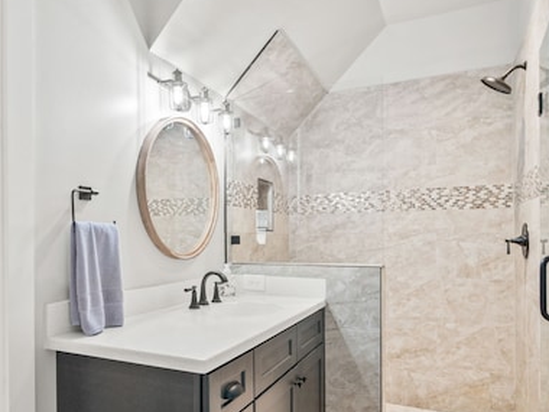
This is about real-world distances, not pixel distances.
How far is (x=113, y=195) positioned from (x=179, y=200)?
508 mm

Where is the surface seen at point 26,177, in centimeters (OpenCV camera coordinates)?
(-79, -9, 128)

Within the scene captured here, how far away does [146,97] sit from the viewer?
6.39ft

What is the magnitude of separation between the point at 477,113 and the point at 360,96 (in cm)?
78

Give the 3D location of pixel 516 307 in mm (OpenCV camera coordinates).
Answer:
(1516, 662, 3015)

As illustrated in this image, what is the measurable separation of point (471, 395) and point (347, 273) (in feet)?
5.26

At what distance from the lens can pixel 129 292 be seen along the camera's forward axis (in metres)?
1.74

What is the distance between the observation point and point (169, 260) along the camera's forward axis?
6.77 ft

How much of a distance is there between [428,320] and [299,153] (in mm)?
1507

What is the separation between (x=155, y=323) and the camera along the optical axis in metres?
1.65

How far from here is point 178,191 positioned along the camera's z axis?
2.16 meters

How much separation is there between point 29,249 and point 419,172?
2770 millimetres

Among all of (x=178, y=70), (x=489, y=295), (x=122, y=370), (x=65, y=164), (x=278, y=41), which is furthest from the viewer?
(x=489, y=295)

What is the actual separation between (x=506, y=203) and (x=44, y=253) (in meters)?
2.92

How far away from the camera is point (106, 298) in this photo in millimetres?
1511

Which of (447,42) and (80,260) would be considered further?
(447,42)

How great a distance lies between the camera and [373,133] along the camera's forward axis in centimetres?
321

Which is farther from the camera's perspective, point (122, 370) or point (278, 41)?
point (278, 41)

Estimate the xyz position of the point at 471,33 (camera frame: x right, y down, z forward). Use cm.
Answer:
(132, -117, 335)

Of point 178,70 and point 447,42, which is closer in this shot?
point 178,70

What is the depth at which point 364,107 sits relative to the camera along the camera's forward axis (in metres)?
3.20

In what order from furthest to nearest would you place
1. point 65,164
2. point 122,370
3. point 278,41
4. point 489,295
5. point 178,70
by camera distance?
point 489,295, point 278,41, point 178,70, point 65,164, point 122,370

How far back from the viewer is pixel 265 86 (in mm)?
2828
